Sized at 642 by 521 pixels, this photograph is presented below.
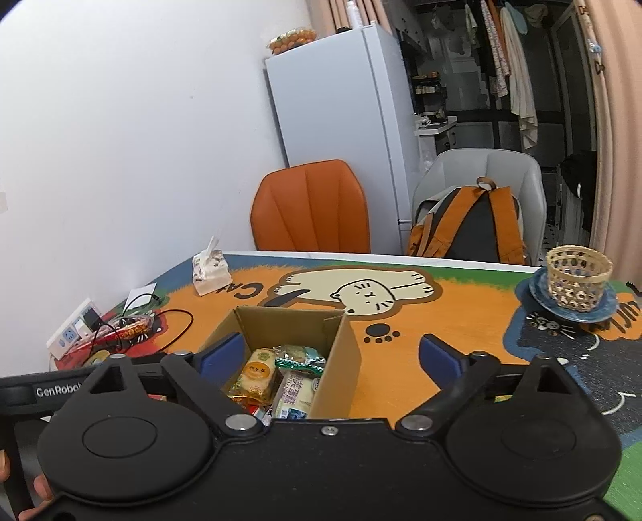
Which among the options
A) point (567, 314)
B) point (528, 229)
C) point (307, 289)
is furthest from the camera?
point (528, 229)

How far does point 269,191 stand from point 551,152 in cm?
294.8

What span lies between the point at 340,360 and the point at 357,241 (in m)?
0.932

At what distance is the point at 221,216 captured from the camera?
3.530ft

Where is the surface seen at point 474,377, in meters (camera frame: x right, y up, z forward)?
(0.041, -0.032, 0.074)

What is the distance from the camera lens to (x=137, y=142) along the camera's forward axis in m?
0.740

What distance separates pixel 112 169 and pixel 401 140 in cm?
104.3

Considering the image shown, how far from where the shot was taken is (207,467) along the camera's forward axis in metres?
0.042

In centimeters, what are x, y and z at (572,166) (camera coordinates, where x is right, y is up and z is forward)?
(139.6, 56.0, 123.3)

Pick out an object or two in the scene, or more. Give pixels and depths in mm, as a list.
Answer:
- small woven basket (578, 277): 301 mm

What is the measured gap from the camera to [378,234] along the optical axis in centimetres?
130.5

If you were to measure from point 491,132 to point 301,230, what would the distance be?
2.598 m

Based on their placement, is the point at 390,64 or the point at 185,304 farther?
the point at 390,64

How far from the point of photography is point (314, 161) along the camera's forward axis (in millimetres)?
1269

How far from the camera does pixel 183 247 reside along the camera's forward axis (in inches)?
37.20

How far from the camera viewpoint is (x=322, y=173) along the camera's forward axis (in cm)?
119.7

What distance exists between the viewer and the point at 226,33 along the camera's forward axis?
0.935 m
